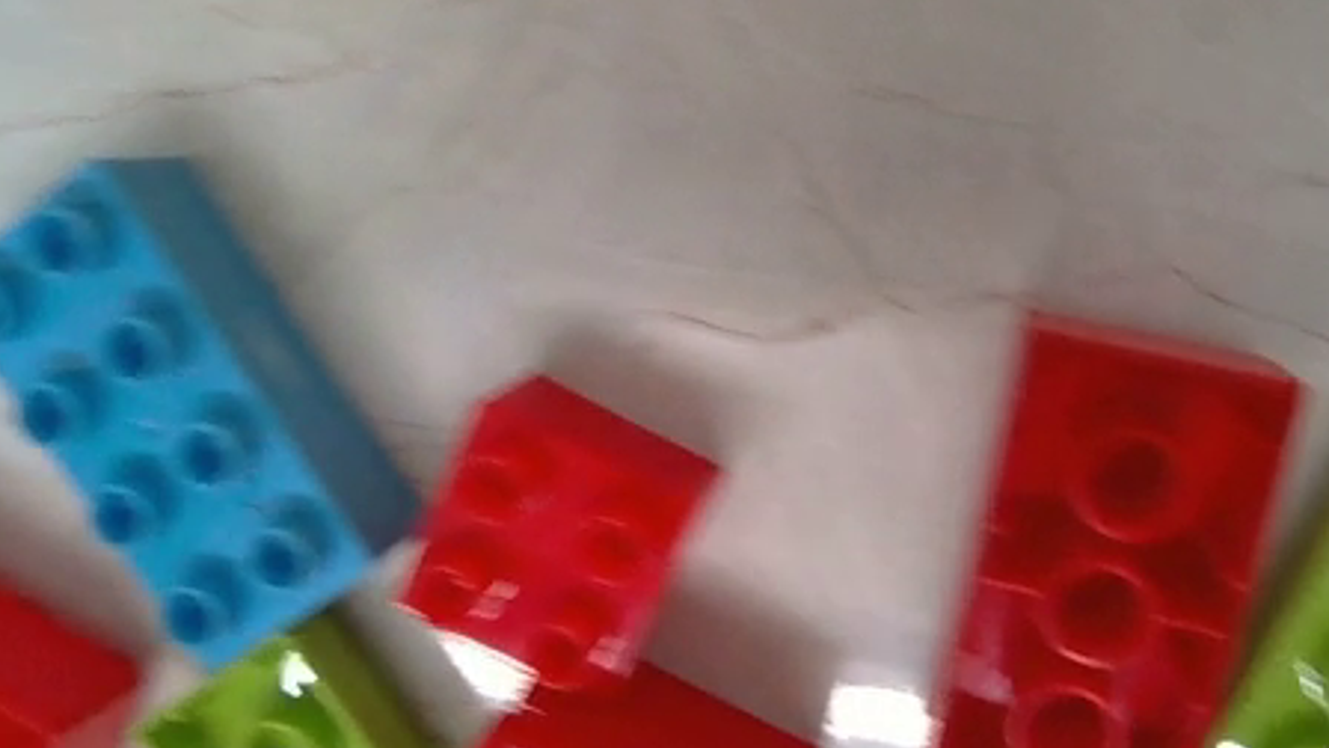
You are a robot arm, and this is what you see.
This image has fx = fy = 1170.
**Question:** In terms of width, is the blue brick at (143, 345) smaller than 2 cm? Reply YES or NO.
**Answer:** NO

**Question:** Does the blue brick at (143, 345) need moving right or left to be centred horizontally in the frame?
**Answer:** right

